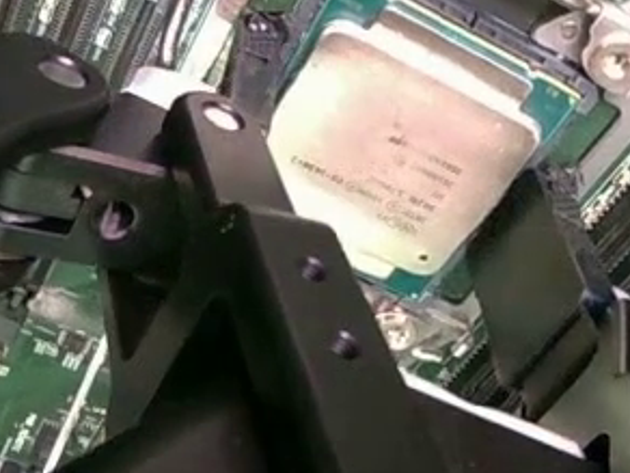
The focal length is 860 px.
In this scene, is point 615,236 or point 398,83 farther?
point 615,236

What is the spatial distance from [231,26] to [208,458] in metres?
0.09

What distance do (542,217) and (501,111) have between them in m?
0.02

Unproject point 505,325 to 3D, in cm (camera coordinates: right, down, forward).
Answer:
(3.1, 1.4, 14.1)

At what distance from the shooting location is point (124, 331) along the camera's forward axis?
0.11 meters

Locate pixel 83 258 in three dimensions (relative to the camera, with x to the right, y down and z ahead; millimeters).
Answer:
(-29, 3, 106)

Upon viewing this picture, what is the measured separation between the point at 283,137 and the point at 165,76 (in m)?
0.03

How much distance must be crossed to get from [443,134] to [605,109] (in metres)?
0.03

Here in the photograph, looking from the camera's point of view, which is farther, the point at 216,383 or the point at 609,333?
the point at 609,333

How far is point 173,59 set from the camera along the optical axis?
0.14 metres

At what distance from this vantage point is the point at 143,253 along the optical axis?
109 mm

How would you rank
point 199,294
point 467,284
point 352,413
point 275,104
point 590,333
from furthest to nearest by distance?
point 467,284 > point 275,104 > point 590,333 > point 199,294 > point 352,413

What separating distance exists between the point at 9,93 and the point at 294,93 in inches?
2.14

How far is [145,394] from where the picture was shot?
10.4 cm

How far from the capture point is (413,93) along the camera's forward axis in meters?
0.14

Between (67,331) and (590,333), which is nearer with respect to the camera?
(590,333)

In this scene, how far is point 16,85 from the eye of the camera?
99 mm

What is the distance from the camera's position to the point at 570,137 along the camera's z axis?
15.0cm

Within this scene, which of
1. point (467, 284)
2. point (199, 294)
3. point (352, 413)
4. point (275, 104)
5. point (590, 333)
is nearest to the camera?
point (352, 413)

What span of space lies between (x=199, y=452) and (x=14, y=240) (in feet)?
0.14

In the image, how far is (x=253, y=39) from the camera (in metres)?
0.14

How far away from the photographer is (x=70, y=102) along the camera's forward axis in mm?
101

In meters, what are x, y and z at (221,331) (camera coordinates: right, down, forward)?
(-0.010, 0.010, 0.095)
